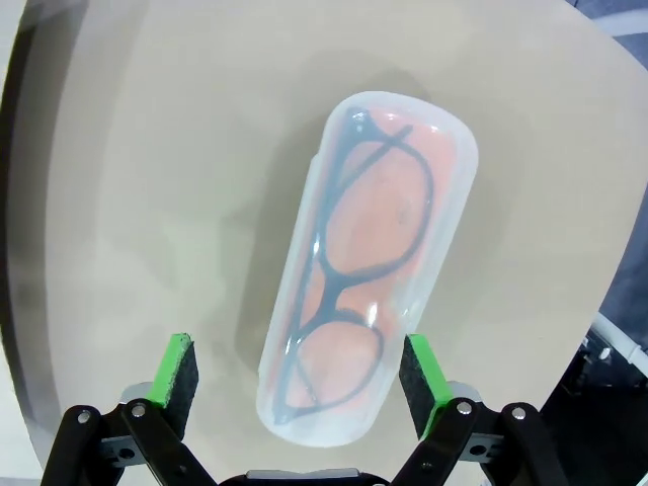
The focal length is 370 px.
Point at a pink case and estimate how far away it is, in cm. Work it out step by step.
Location: (371, 264)
Endpoints: (290, 248), (429, 296)
Size in the image = √((429 - 290)² + (296 - 248)²) = 147 px
True size ≈ 7.0 cm
Depth = focal length × true size / size in the image = 370 × 7.0 / 147 = 17.6 cm
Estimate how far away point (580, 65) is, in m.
0.140
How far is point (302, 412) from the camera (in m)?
0.176
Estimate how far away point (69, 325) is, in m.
0.176
